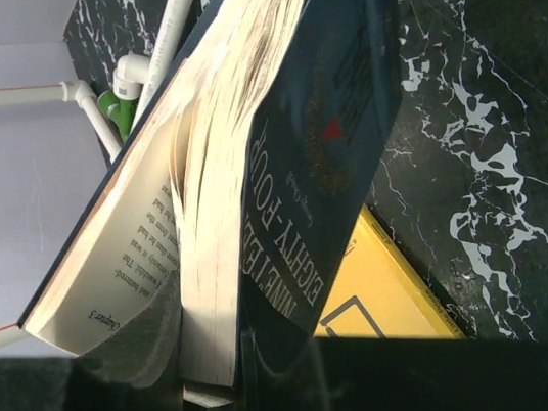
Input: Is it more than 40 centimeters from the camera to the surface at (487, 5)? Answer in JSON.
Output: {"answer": false}
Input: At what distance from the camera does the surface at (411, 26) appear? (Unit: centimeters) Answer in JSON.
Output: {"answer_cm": 32.5}
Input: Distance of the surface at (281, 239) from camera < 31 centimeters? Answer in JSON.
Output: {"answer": true}
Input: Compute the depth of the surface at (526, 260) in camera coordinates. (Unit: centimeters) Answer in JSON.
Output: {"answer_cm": 30.6}
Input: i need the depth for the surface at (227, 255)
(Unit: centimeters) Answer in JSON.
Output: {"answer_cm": 11.6}
